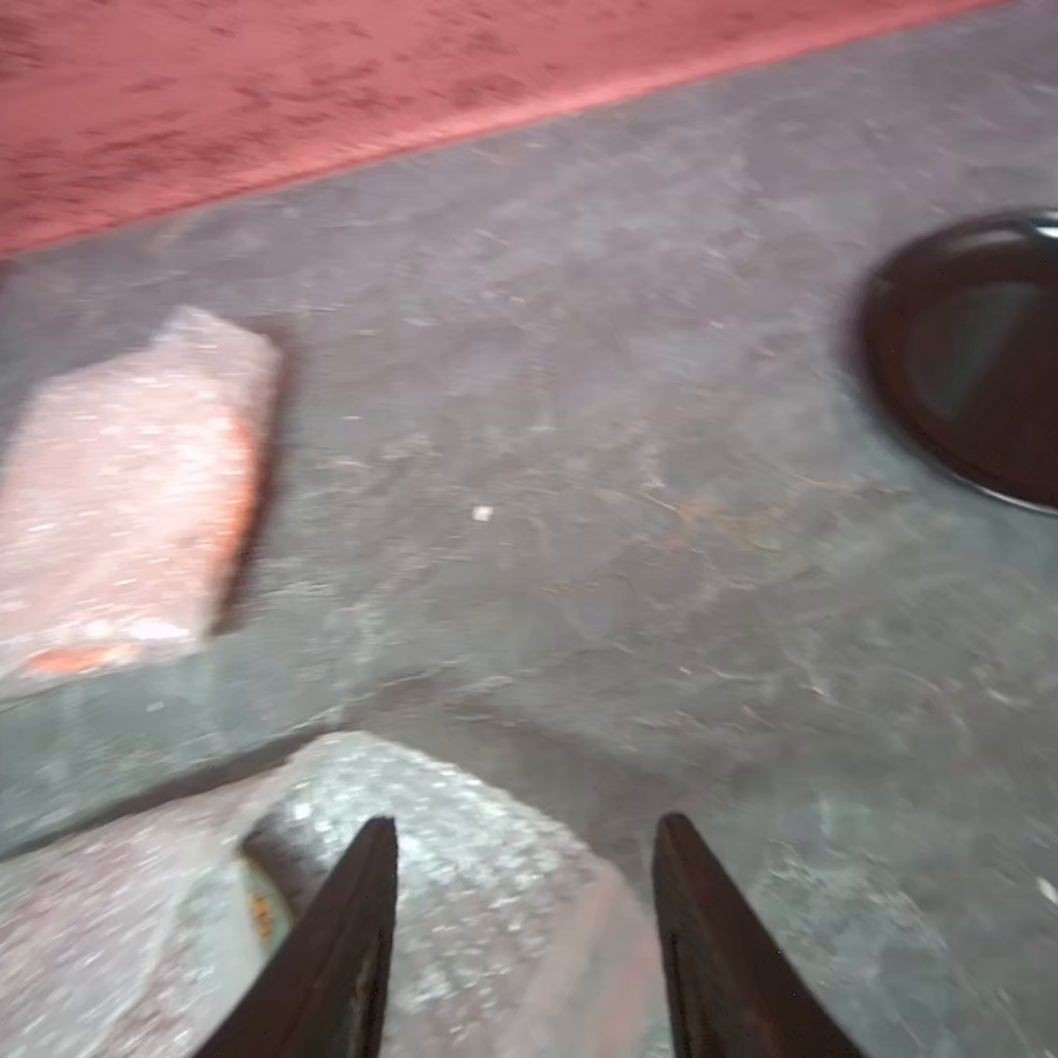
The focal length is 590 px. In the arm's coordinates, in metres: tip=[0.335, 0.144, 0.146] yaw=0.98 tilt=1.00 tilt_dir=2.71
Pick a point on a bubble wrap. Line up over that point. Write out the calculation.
Bubble wrap: at (89, 578)
Going straight down, the gripper lands at: (609, 871)
Gap right in the image ≈ -0.217 m
Gap up in the image ≈ 0.104 m
Image right, in the arm's axes = (cos(yaw), sin(yaw)) = (cos(0.98), sin(0.98)) = (0.557, 0.830)
Image up, in the arm's axes = (-sin(yaw), cos(yaw)) = (-0.830, 0.557)
Move = gap right · image right + gap up · image up = -0.217 · (0.557, 0.830) + 0.104 · (-0.830, 0.557) = (-0.207, -0.122) m
Goal = tip + move = (0.335, 0.144) + (-0.207, -0.122) = (0.128, 0.022) m
Distance to move = √((-0.207)² + (-0.122)²) = 0.240 m
Lined up before the move (within 0.02 m)? 0.240 ≥ 0.02, so no
